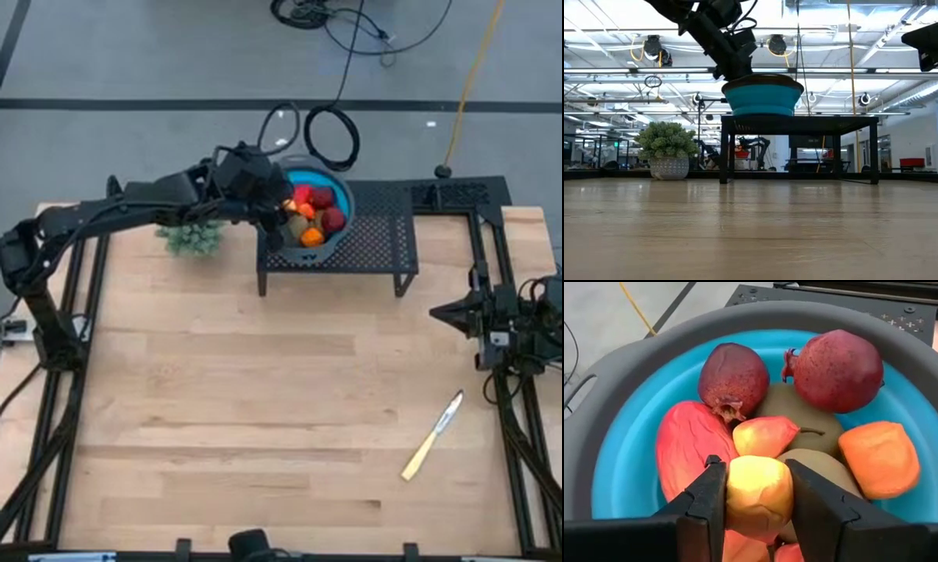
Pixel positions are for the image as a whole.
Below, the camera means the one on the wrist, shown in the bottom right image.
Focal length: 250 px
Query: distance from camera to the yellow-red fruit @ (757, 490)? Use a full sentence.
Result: The yellow-red fruit @ (757, 490) has a depth from the camera of 8.3 cm.
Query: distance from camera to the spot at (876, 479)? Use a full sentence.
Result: The spot at (876, 479) has a depth from the camera of 11.8 cm.
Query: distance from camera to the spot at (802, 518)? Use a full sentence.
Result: The spot at (802, 518) has a depth from the camera of 8.6 cm.
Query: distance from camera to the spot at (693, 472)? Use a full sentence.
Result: The spot at (693, 472) has a depth from the camera of 13.1 cm.
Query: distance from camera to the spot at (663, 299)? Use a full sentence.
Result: The spot at (663, 299) has a depth from the camera of 202.5 cm.
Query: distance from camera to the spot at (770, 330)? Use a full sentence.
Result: The spot at (770, 330) has a depth from the camera of 16.9 cm.
